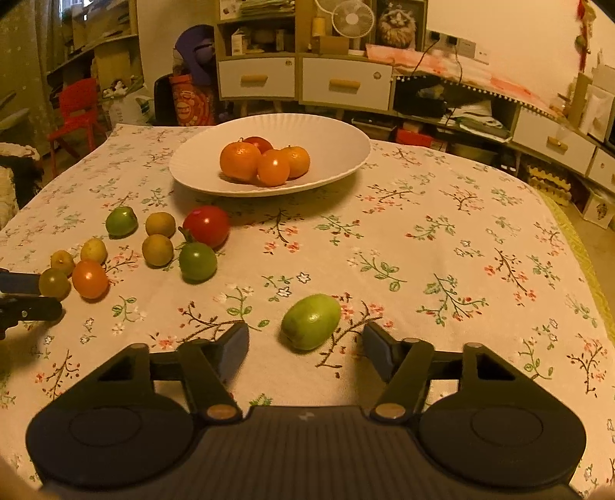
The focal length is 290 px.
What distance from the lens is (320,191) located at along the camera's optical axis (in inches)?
11.19

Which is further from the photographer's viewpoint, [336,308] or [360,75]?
[360,75]

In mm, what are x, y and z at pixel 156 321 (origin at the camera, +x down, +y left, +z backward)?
(40, 101, -173)

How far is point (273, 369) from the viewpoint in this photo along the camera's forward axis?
150 mm

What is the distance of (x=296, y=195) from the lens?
0.903 feet

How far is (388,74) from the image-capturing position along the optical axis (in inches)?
35.71

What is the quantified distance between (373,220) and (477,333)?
132 millimetres

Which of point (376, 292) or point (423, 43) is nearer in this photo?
point (376, 292)

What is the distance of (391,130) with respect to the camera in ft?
3.483

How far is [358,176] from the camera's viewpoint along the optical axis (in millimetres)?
306

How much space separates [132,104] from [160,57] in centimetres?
37.3

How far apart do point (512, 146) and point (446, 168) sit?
966 millimetres

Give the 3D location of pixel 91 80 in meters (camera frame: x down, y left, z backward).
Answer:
(-1.065, 1.256, -1.059)

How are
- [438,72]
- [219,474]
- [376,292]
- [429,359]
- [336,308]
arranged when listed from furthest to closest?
[438,72] → [376,292] → [336,308] → [429,359] → [219,474]

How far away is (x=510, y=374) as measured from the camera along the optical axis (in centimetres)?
6.2

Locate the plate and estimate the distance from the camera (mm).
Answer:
[338,139], 315 mm

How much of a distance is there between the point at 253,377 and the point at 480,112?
1274 millimetres

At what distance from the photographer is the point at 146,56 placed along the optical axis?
50.40 inches
